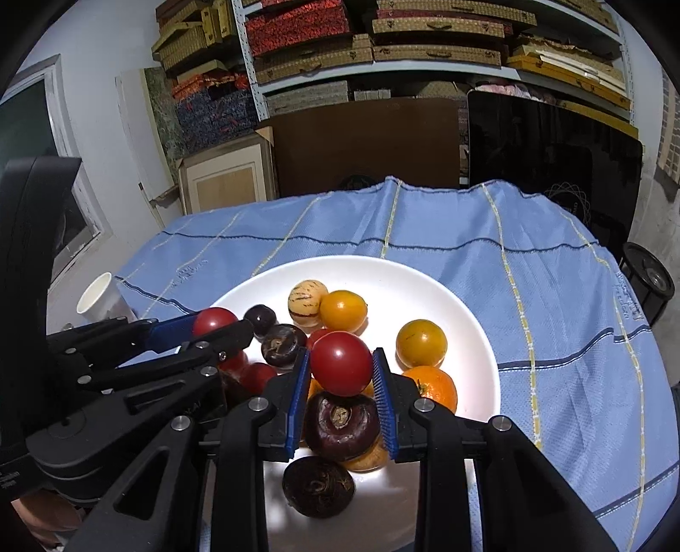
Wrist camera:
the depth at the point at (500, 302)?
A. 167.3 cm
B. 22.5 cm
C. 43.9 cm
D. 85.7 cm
B.
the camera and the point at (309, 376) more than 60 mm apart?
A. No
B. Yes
B.
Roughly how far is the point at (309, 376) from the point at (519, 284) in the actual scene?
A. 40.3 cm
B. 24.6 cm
B.
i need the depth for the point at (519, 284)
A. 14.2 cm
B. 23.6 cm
B.
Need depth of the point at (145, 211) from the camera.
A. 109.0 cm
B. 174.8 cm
A.
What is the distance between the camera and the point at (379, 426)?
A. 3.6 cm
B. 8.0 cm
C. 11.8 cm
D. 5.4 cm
C.
